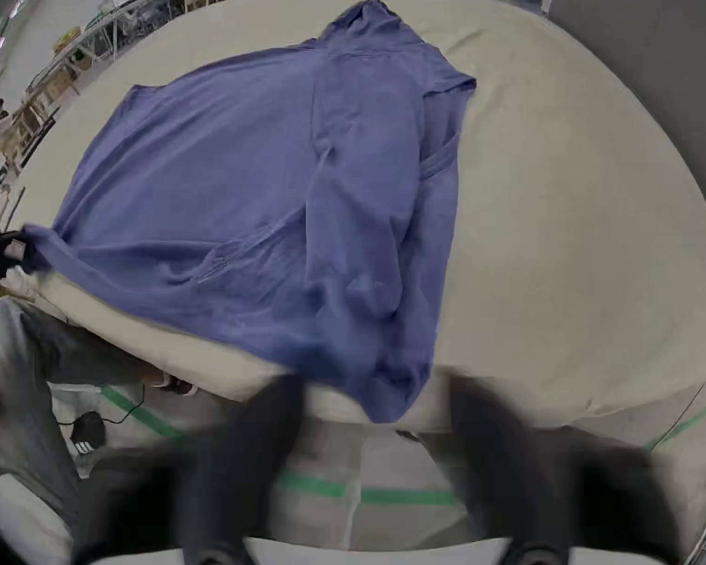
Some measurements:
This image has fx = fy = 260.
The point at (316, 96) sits 10.0 inches from the camera.
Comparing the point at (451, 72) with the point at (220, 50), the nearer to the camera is the point at (451, 72).
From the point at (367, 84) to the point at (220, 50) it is 14.3 inches.
